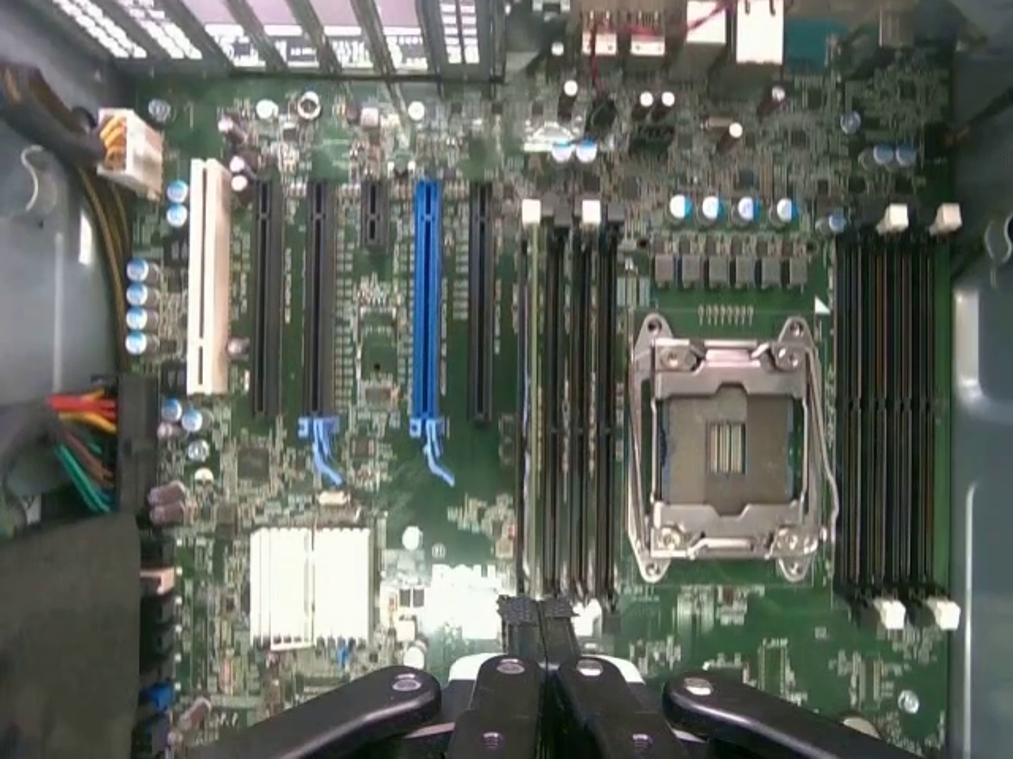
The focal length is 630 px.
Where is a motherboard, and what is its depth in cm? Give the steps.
Position in the image: (586, 331)
Edge pixels: (160, 389), (947, 389)
Size in pixels = 947 - 160 = 787 px
True size ≈ 30.9 cm
Distance = focal length · true size / size in pixels = 630 · 30.9 / 787 = 24.7 cm
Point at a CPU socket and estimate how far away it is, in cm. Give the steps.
Position in the image: (725, 473)
Edge pixels: (728, 340), (728, 558)
Size in pixels = 558 - 340 = 218 px
True size ≈ 8.4 cm
Distance = focal length · true size / size in pixels = 630 · 8.4 / 218 = 24.3 cm
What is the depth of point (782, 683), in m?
0.244
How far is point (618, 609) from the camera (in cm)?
24.0
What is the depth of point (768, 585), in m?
0.244
